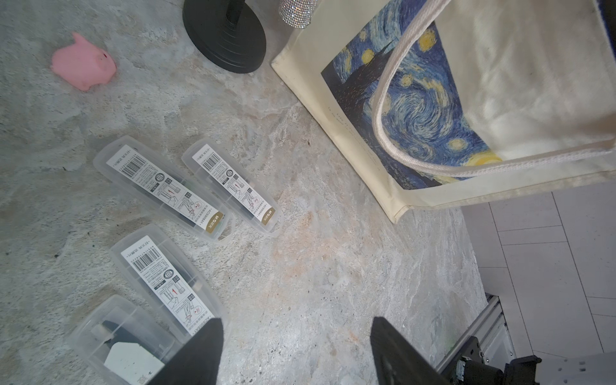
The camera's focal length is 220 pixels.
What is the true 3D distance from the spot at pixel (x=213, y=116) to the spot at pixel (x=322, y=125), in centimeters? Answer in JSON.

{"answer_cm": 17.5}

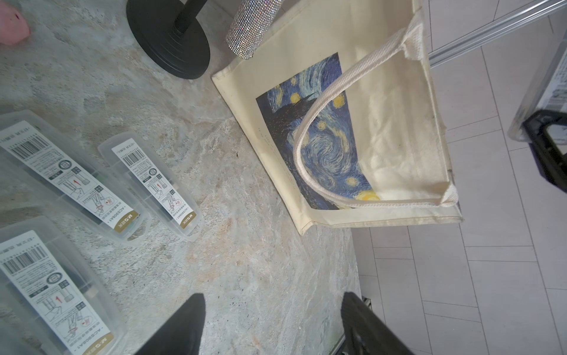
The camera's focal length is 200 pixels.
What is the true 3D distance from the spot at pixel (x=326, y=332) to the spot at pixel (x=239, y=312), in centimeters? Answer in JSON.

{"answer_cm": 28.6}

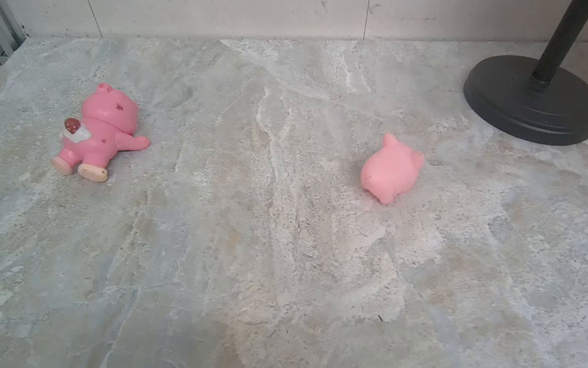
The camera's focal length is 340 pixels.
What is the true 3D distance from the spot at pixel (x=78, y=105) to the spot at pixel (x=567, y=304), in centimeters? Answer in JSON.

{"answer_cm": 37.3}

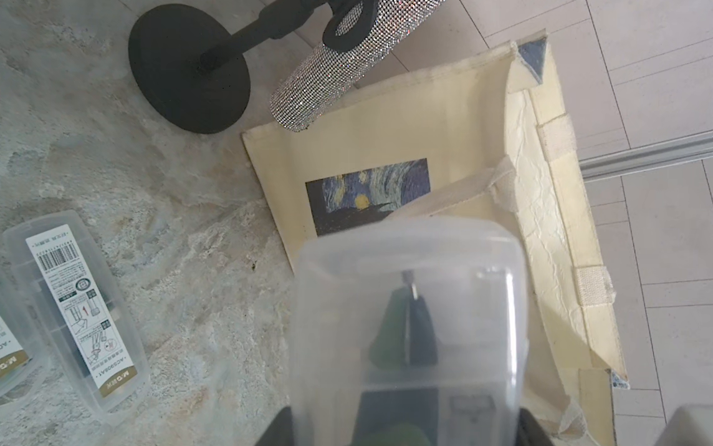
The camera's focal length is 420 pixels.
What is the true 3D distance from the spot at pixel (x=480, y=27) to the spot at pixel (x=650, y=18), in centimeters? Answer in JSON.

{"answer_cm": 20.9}

